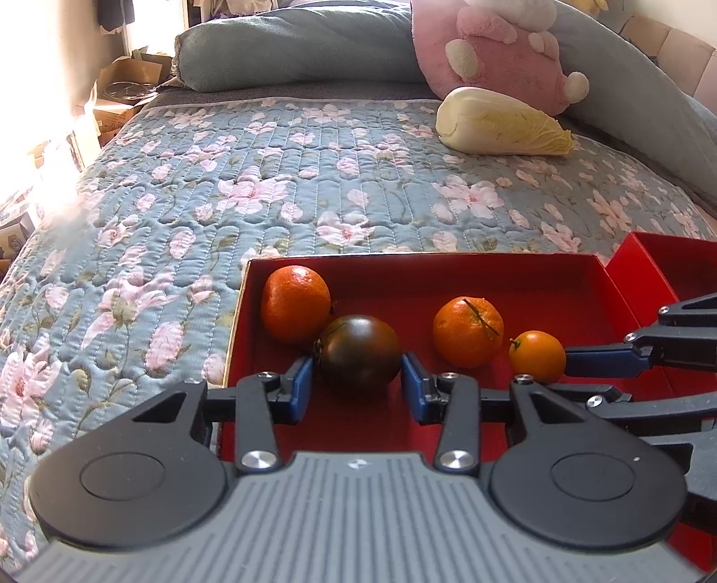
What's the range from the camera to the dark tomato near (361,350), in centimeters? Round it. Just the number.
14
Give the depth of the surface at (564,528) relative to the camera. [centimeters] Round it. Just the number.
3
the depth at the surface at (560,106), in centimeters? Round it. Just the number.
47
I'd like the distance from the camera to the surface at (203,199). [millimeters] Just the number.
270
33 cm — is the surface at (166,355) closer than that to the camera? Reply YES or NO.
YES
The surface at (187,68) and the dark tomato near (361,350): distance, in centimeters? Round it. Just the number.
61
